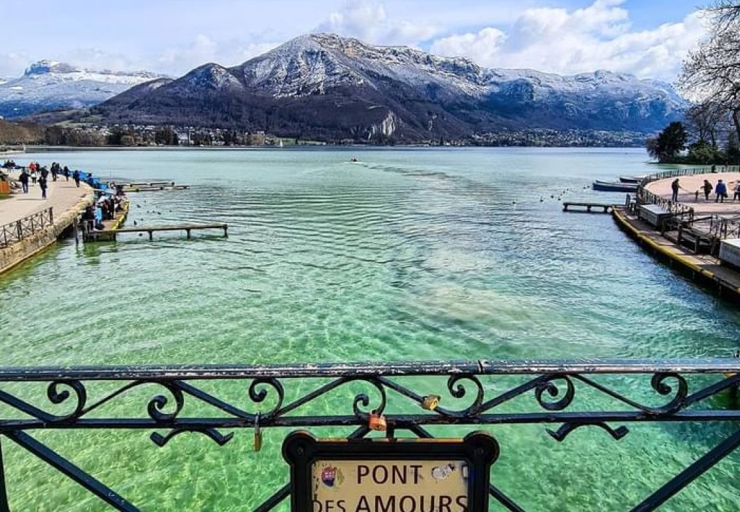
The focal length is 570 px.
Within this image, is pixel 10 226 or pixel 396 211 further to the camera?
pixel 396 211

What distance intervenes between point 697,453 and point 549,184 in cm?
7067

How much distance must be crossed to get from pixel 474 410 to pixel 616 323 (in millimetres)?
17922

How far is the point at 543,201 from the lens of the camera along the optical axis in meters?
55.8

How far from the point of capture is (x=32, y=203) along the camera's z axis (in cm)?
3977

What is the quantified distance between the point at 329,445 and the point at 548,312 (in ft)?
60.2

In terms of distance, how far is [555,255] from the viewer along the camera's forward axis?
1159 inches

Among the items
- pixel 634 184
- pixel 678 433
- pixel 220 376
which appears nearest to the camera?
pixel 220 376

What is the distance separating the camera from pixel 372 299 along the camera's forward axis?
20687mm

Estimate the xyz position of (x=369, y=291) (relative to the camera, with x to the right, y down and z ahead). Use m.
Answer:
(-0.02, 1.37, 21.86)

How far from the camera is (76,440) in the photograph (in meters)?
10.9

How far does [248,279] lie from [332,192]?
126 ft

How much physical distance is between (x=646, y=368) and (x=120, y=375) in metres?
2.07

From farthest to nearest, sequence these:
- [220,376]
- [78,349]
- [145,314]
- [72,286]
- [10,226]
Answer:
[10,226]
[72,286]
[145,314]
[78,349]
[220,376]

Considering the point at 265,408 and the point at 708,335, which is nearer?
the point at 265,408

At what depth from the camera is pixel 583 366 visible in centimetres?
221

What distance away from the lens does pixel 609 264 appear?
2745 centimetres

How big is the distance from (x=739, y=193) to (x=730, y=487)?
1468 inches

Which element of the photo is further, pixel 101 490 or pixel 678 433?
pixel 678 433

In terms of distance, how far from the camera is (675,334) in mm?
17543

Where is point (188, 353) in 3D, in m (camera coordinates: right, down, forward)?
(-4.92, 2.64, 15.39)

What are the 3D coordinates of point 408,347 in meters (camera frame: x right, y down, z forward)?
(1.08, 2.56, 15.86)

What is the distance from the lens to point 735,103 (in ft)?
106
